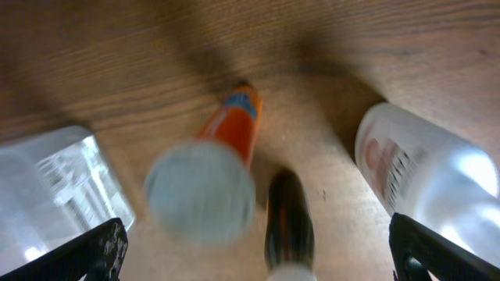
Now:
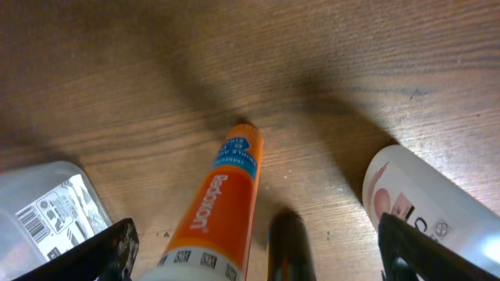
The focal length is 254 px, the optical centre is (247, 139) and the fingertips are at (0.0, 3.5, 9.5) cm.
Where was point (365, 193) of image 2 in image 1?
[357, 150]
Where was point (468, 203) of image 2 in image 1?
[443, 134]
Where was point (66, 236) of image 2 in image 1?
[80, 190]
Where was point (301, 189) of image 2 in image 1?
[298, 149]
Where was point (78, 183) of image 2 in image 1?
[90, 145]
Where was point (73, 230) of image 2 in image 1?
[86, 186]
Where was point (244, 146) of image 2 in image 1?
[244, 98]
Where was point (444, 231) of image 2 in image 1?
[422, 157]
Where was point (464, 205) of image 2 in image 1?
[439, 136]
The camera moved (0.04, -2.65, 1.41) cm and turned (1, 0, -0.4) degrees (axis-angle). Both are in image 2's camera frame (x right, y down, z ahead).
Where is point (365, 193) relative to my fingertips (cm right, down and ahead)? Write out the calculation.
In image 1: (357, 150)
Lens distortion: small
With the camera's turn undone = (357, 150) rotated by (-1, 0, 0.4) degrees = (357, 155)
Parallax in y = 155 - 193 = -38 px
Pixels from centre = 155 - 139 = 16 px
Depth = (focal length × move down - pixels from centre × move ahead) / parallax = (254 × (-2.65) - 16 × 1.41) / (-38) = (-673.1 - 22.56) / (-38) = -695.66 / (-38) = 18.3 cm
Right of the camera = (x - centre x) × depth / focal length = (365 - 247) × 18.3 / 254 = 8.5 cm
Down from the camera = (y - centre y) × depth / focal length = (193 - 139) × 18.3 / 254 = 3.9 cm
Offset = (right, down, depth) - fingertips = (8.5, 3.9, 18.3) - (0.0, 3.5, 9.5) = (8.5, 0.4, 8.8) cm
Between the fingers? no
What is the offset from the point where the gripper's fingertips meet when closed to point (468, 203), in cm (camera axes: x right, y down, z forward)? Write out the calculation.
In image 1: (443, 134)
Lens distortion: small
With the camera's turn undone = (443, 134) rotated by (-1, 0, 0.4) degrees = (443, 140)
Parallax in y = 140 - 203 = -63 px
Pixels from centre = 140 - 139 = 1 px
Depth = (focal length × move down - pixels from centre × move ahead) / parallax = (254 × (-2.65) - 1 × 1.41) / (-63) = (-673.1 - 1.41) / (-63) = -674.51 / (-63) = 10.7 cm
Right of the camera = (x - centre x) × depth / focal length = (468 - 247) × 10.7 / 254 = 9.3 cm
Down from the camera = (y - centre y) × depth / focal length = (203 - 139) × 10.7 / 254 = 2.7 cm
Offset = (right, down, depth) - fingertips = (9.3, 2.7, 10.7) - (0.0, 3.5, 9.5) = (9.3, -0.8, 1.2) cm
Between the fingers? no
